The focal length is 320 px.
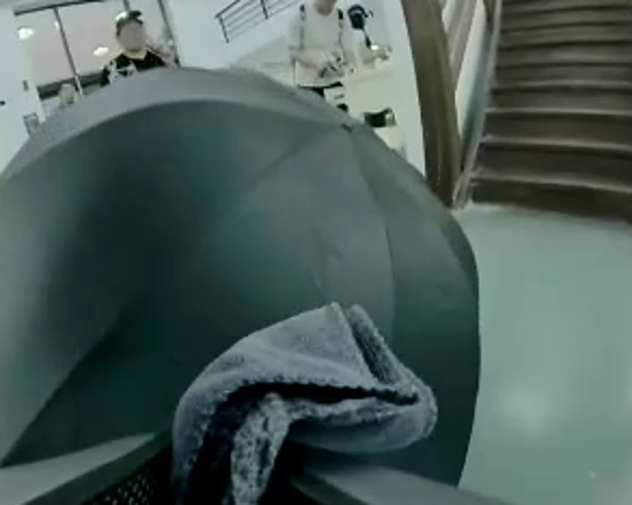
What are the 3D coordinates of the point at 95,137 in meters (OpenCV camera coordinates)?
(-0.227, -0.131, 0.288)

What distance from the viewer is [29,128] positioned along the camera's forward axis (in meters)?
4.264

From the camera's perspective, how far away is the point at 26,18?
3.958m

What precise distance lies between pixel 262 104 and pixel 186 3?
8.542 metres

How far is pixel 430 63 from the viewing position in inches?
60.98

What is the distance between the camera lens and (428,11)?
1.423 metres

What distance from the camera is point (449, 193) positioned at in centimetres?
177.7

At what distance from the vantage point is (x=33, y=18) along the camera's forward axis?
4.056m

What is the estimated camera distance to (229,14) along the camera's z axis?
6.677m

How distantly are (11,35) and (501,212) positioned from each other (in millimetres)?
7510

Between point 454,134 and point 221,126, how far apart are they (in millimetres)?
1650

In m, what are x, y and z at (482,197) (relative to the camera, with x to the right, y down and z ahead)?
(0.898, -0.293, 1.784)

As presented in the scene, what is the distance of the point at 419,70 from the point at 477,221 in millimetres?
783

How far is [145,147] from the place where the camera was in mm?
299

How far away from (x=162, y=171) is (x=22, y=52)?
23.316ft

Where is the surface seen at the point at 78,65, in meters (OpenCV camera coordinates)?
(-4.503, -4.001, 5.007)

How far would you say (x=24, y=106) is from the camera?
13.538 feet
